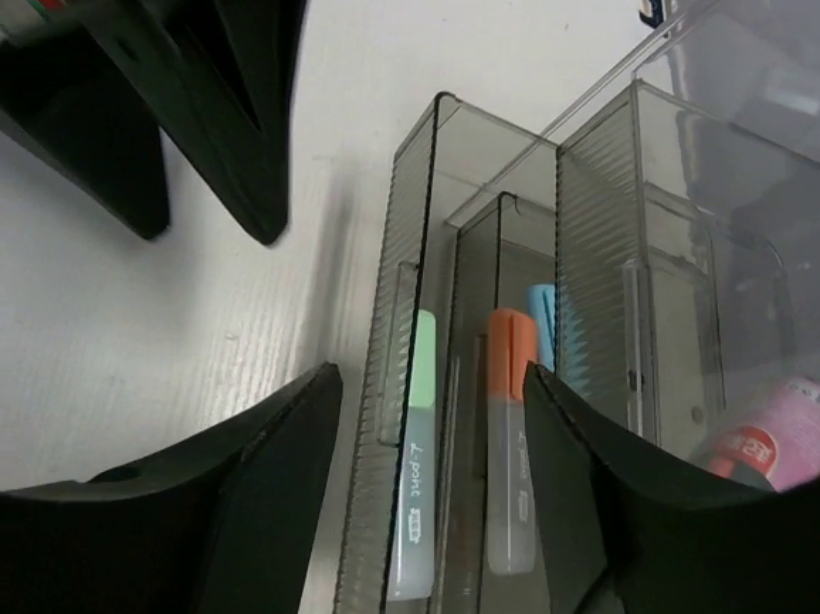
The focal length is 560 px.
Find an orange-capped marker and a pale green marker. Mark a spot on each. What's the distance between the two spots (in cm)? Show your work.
Orange-capped marker: at (508, 523), depth: about 22.9 cm
Pale green marker: at (412, 577), depth: about 21.3 cm
Offset across the image: about 4.1 cm
Depth offset = 22.9 - 21.3 = 1.6 cm
Distance = sqrt(offset across the image^2 + depth offset^2) = sqrt(4.1^2 + 1.6^2) = 4.4 cm
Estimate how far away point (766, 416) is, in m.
0.23
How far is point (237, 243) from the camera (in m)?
0.29
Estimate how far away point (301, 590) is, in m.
0.11
